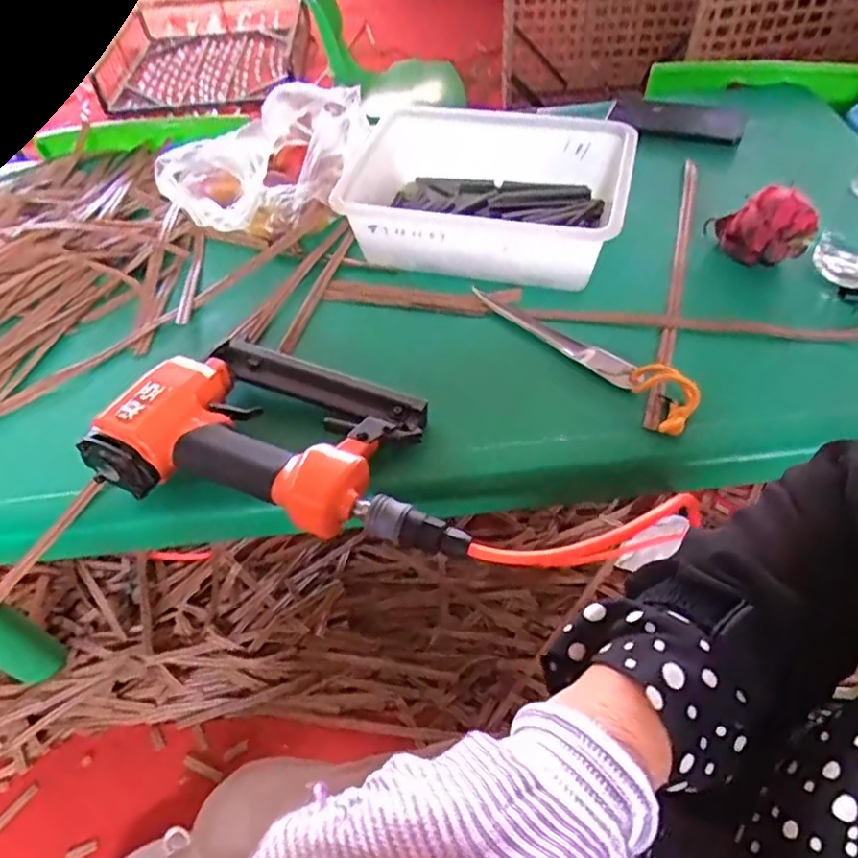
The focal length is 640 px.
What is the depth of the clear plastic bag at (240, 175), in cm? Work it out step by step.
Endpoints: (167, 200), (359, 89)
Real span ≈ 24.2 cm
Span in pixels = √((359 - 167)² + (200 - 89)²) = 222 px
Distance from the camera = focal length × real span / span in pixels = 640 × 24.2 / 222 = 69.8 cm
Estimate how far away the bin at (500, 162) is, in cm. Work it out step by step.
Endpoints: (336, 183), (625, 216)
Real span ≈ 29.4 cm
Span in pixels = √((625 - 336)² + (216 - 183)²) = 291 px
Distance from the camera = focal length × real span / span in pixels = 640 × 29.4 / 291 = 64.7 cm
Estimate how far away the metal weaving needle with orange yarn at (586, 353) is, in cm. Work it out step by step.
Endpoints: (475, 288), (673, 435)
Real span ≈ 21.2 cm
Span in pixels = √((673 - 475)² + (435 - 288)²) = 247 px
Distance from the camera = focal length × real span / span in pixels = 640 × 21.2 / 247 = 54.9 cm
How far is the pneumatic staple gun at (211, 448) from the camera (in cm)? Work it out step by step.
Endpoints: (78, 448), (425, 404)
Real span ≈ 26.3 cm
Span in pixels = √((425 - 78)² + (448 - 404)²) = 350 px
Distance from the camera = focal length × real span / span in pixels = 640 × 26.3 / 350 = 48.1 cm
